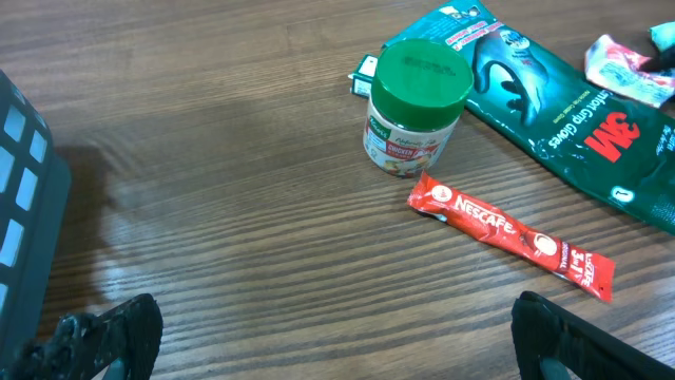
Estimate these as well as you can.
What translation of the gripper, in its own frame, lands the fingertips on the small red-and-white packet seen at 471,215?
right: 100 mm, down: 58 mm and forward: 151 mm
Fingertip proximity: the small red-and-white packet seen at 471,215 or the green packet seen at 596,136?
small red-and-white packet
